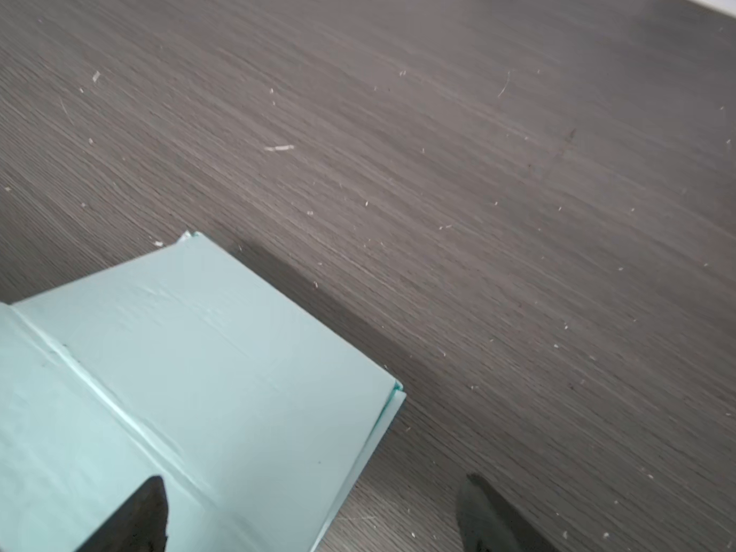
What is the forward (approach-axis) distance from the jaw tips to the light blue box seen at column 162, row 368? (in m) 0.056 meters more.
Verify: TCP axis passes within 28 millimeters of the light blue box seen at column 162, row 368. nope
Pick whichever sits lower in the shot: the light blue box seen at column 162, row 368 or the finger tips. The finger tips are lower in the shot.
